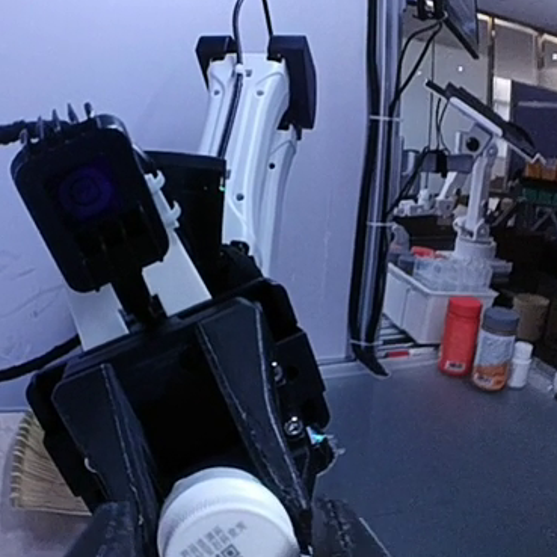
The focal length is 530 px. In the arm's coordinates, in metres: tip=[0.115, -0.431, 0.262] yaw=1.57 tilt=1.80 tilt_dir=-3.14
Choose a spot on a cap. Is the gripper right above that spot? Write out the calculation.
Cap: pixel (230, 547)
Spot straight below the gripper: (222, 522)
Offset right in the image ~ 0.001 m
Offset up in the image ~ -0.010 m
Image right, in the arm's axes = (cos(yaw), sin(yaw)) = (cos(1.57), sin(1.57)) = (0.001, 1.000)
Image up, in the arm's axes = (-sin(yaw), cos(yaw)) = (-1.000, 0.001)
Move = offset right * image right + offset up * image up = 0.001 * (0.001, 1.000) + (-0.010) * (-1.000, 0.001) = (0.010, 0.001) m
Goal = tip + move = (0.115, -0.431) + (0.010, 0.001) = (0.125, -0.430) m
Distance to move = sqrt(0.010**2 + 0.001**2) = 0.010 m
Lined up (within 0.02 m)? 0.010 < 0.02, so yes
